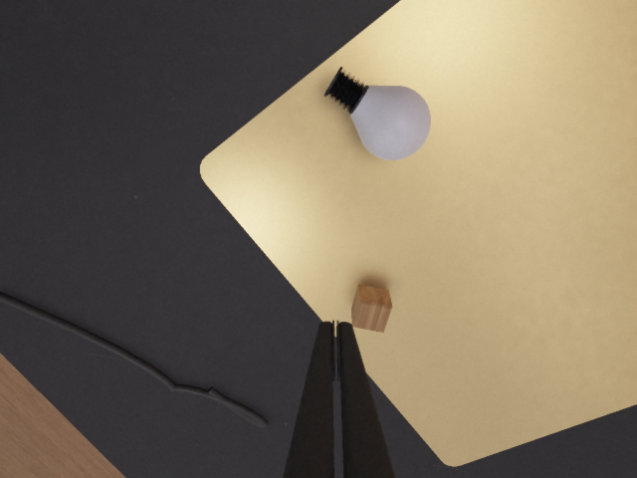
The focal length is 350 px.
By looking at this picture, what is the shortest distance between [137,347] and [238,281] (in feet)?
0.363

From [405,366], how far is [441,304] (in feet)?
0.209

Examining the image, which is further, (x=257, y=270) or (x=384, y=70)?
(x=257, y=270)

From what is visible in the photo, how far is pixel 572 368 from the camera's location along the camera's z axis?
27.0cm

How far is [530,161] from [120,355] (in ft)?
1.065

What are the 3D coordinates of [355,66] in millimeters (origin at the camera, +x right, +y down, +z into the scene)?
(20, -93, 191)

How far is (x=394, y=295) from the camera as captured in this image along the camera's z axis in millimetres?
251

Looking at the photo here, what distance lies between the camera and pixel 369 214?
0.226 m

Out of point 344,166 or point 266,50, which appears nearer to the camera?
point 266,50

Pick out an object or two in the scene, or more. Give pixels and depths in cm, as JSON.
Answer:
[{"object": "cube", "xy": [371, 308], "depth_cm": 23.0}, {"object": "bulb", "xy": [384, 116], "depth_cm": 16.8}]

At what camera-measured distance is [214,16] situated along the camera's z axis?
0.185 meters

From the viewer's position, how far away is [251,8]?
18.2 centimetres

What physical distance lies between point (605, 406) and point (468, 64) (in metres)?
0.291

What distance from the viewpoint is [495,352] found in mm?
267

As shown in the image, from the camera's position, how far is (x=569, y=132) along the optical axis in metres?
0.199

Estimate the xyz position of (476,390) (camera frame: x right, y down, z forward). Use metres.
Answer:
(0.128, 0.123, 0.285)

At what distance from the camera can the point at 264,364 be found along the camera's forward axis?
287 millimetres

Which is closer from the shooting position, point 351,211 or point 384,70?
point 384,70
